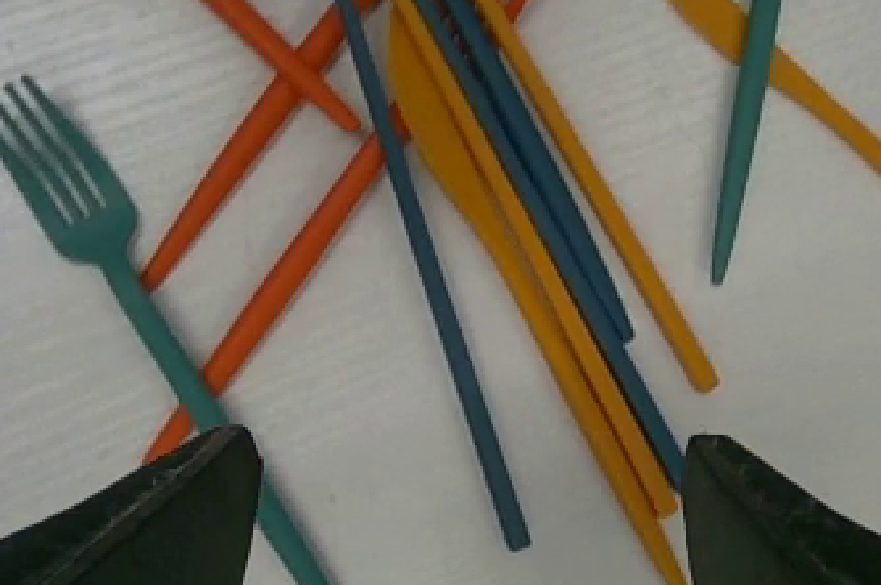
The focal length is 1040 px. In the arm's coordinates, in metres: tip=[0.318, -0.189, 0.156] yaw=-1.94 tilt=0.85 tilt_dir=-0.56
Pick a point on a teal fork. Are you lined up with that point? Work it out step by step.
Teal fork: pixel (69, 185)
Where the gripper would land if lowered vertically: (381, 368)
Gap right in the image: about -0.081 m
Gap up in the image: about 0.049 m
Image right, in the arm's axes = (cos(yaw), sin(yaw)) = (cos(-1.94), sin(-1.94)) = (-0.361, -0.933)
Image up, in the arm's axes = (-sin(yaw), cos(yaw)) = (0.933, -0.361)
Move = gap right * image right + gap up * image up = -0.081 * (-0.361, -0.933) + 0.049 * (0.933, -0.361) = (0.075, 0.058) m
Goal = tip + move = (0.318, -0.189) + (0.075, 0.058) = (0.393, -0.131) m
Distance to move = sqrt(0.075^2 + 0.058^2) = 0.095 m
Lined up (within 0.02 m)? 0.095 >= 0.02, so no
